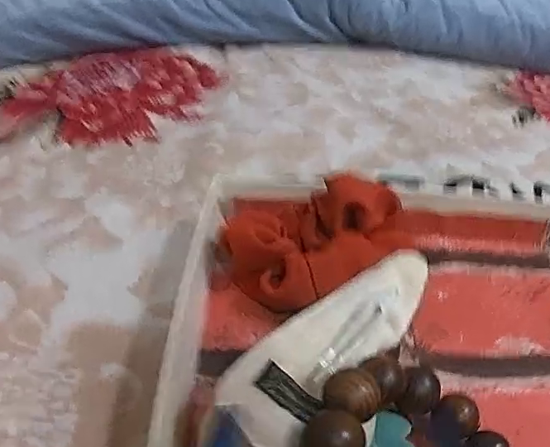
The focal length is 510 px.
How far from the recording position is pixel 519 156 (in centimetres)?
39.3

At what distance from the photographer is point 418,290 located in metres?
0.213

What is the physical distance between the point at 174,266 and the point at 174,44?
1.411 feet

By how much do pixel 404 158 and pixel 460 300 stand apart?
15.7 cm

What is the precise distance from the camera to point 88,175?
14.04 inches

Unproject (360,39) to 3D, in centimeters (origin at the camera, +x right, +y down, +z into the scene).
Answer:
(10.3, -23.9, 62.3)

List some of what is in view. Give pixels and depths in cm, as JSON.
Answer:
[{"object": "shallow tray", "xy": [179, 345], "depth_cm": 18.8}, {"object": "bed", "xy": [4, 262], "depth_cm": 27.3}]

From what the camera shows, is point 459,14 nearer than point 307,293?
No

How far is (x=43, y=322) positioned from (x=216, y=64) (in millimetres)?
405

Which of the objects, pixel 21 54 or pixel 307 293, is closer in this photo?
pixel 307 293

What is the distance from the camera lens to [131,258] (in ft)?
0.913

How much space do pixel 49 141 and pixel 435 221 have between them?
318 millimetres

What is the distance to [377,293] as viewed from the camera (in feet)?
0.677

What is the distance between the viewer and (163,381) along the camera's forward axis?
168mm

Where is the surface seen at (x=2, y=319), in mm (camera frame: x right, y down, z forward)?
(-142, 44, 235)

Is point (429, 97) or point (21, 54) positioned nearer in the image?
point (429, 97)

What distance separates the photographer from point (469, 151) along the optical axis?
39.2cm

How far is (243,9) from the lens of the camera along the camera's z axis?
597mm
